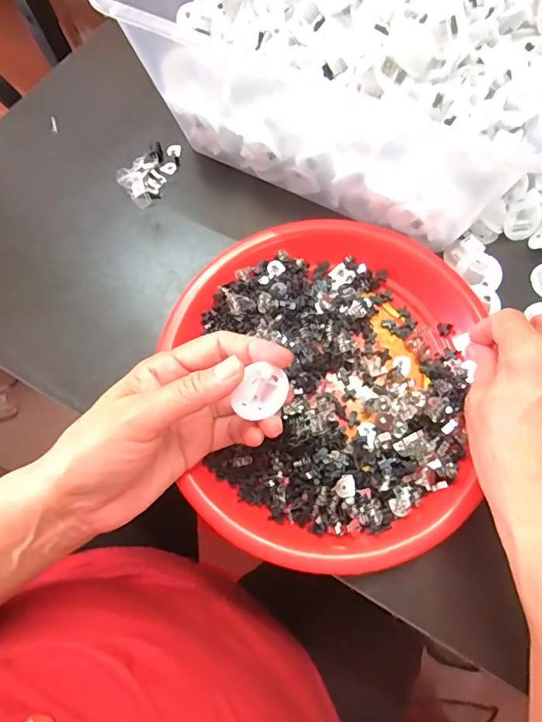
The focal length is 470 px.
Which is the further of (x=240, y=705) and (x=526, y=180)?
(x=526, y=180)

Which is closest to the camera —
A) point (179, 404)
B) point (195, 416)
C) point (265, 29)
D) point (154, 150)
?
point (179, 404)

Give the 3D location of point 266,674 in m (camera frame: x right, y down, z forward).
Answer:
(-0.001, 0.209, 0.347)

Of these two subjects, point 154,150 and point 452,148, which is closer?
point 452,148

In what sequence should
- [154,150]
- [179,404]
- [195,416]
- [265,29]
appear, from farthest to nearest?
[154,150] → [265,29] → [195,416] → [179,404]

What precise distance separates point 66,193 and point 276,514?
31.4cm

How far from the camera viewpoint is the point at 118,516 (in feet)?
0.884

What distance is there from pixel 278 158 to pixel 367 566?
0.285 m

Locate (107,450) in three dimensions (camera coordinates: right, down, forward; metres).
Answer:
(-0.078, 0.041, 0.241)

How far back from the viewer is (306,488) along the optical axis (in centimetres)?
30.2

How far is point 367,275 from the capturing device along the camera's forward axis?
35.1 centimetres

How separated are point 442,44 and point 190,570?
1.476 ft

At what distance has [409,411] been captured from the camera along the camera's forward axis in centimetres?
31.9

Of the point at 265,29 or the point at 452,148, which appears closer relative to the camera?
the point at 452,148

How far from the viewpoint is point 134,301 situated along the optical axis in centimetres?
37.8

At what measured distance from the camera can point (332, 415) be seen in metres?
0.320

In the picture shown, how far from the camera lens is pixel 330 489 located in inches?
11.73

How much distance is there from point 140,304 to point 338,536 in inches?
8.82

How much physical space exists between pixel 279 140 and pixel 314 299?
12.4cm

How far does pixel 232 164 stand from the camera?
15.50 inches

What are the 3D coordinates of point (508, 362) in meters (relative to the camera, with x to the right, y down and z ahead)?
(0.123, 0.000, 0.237)

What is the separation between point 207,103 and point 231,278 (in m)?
0.139

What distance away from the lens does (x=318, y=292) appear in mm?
344
